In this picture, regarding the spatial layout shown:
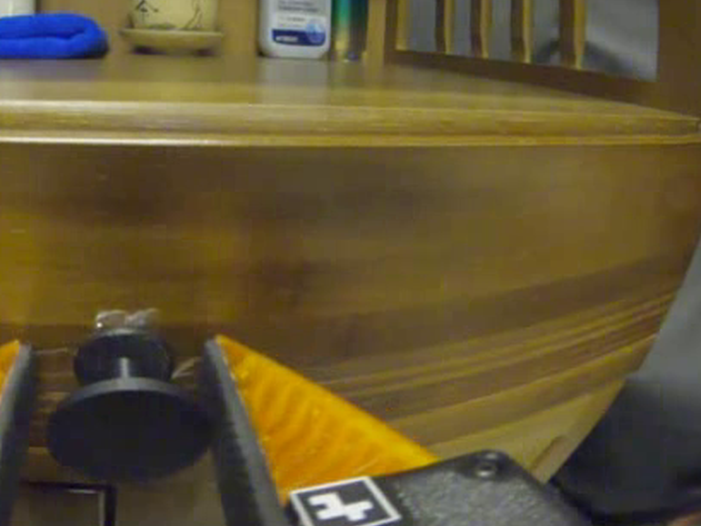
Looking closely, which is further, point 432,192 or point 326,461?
point 432,192

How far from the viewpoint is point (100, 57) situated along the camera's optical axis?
293 mm

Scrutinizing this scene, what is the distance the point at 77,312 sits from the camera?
13.6 cm

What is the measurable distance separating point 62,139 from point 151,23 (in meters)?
0.295

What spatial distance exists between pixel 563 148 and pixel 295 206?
3.87 inches

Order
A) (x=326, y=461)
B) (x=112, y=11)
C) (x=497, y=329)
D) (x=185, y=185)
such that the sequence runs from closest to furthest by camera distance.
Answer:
(x=326, y=461) < (x=185, y=185) < (x=497, y=329) < (x=112, y=11)

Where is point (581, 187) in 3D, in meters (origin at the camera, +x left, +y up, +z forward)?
(-0.088, 0.024, 0.191)

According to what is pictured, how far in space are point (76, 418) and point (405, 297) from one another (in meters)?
0.106

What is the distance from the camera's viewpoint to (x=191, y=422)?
0.121 m

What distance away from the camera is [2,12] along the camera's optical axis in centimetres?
30.9

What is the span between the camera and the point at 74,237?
0.126m

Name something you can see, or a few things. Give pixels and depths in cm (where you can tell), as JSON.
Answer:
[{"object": "dark round knob", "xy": [127, 417], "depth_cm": 11.5}, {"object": "closed drawer", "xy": [113, 263], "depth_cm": 13.4}, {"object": "table", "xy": [113, 100]}]

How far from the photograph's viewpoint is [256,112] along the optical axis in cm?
14.0

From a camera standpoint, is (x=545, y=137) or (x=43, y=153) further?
(x=545, y=137)

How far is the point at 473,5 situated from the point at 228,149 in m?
0.321

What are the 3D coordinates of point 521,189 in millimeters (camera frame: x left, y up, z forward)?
(-59, 23, 178)

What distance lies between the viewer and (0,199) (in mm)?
114

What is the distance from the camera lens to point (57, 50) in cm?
26.0
